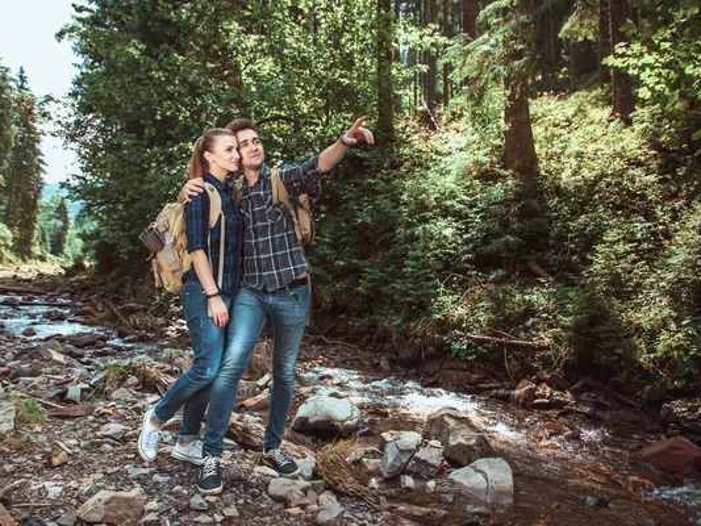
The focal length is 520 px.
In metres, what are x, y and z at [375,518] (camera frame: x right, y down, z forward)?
(0.17, 1.76, 3.60)

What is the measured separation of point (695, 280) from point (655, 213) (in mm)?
2626

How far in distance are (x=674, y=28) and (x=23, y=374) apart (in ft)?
25.2

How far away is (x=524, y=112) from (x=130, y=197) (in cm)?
1014

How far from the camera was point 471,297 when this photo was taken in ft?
29.5

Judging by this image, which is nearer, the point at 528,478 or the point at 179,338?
the point at 528,478

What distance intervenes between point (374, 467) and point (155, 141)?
1239cm

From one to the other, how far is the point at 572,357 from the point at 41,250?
6299 cm

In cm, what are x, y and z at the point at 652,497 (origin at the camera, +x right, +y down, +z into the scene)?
(261, 202, 454)

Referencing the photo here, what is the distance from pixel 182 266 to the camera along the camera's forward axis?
3.37 meters

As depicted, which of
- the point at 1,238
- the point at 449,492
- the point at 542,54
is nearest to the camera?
the point at 449,492

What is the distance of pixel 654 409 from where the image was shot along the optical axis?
21.4 ft

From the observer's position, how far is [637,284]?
7668 millimetres

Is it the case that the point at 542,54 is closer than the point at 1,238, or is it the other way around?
the point at 542,54

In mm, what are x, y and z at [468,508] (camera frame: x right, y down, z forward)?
(898, 1862, 3978)

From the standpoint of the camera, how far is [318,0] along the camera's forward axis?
1471 cm

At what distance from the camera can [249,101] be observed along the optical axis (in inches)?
522

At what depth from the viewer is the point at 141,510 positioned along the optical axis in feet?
10.2

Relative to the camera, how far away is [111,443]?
4.21m

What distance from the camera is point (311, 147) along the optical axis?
44.5 feet

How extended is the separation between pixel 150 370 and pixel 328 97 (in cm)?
1065

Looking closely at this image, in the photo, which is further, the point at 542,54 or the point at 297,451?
the point at 542,54

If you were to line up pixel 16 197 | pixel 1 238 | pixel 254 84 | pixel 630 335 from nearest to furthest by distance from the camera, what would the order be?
pixel 630 335, pixel 254 84, pixel 1 238, pixel 16 197
